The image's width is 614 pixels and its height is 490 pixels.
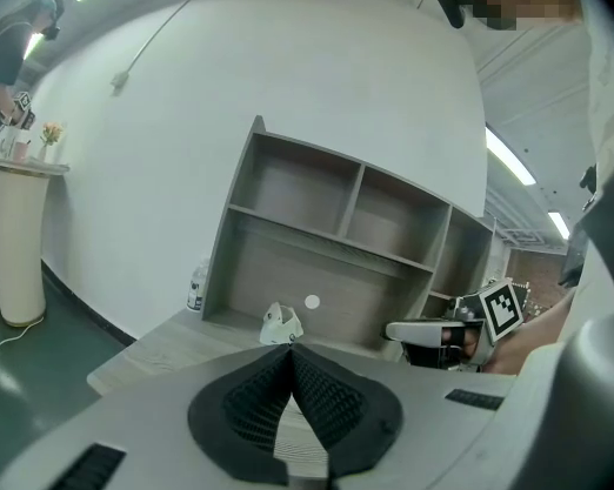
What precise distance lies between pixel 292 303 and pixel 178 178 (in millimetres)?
658

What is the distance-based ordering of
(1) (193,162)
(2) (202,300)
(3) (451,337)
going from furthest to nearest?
(1) (193,162) > (2) (202,300) > (3) (451,337)

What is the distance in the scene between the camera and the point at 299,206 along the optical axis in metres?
0.594

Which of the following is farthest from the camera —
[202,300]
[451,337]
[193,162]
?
[193,162]

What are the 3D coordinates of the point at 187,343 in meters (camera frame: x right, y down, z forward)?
(-0.290, 0.242, 0.345)

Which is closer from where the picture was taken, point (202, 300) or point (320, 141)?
point (202, 300)

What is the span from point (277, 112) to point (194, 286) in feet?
2.236

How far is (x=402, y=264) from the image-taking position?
1.984ft

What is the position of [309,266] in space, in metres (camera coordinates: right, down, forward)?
(0.010, 0.073, 0.602)

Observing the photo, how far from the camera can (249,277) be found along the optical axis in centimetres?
59.3

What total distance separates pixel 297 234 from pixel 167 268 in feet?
1.765

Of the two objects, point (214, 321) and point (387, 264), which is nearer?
point (214, 321)

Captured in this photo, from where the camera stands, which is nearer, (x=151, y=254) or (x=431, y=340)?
(x=431, y=340)

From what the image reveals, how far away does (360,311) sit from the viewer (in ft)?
2.055

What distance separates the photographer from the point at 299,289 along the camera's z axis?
60.6cm

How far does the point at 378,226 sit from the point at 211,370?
2.075 ft

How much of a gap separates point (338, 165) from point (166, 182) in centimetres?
66.0

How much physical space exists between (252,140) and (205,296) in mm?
465

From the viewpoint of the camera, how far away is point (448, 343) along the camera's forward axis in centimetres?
18.8

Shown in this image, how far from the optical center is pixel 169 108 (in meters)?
0.556

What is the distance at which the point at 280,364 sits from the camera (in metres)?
0.084

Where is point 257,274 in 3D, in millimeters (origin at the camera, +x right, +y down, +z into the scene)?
(-173, 102, 593)

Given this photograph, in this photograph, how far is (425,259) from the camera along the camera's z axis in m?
0.546
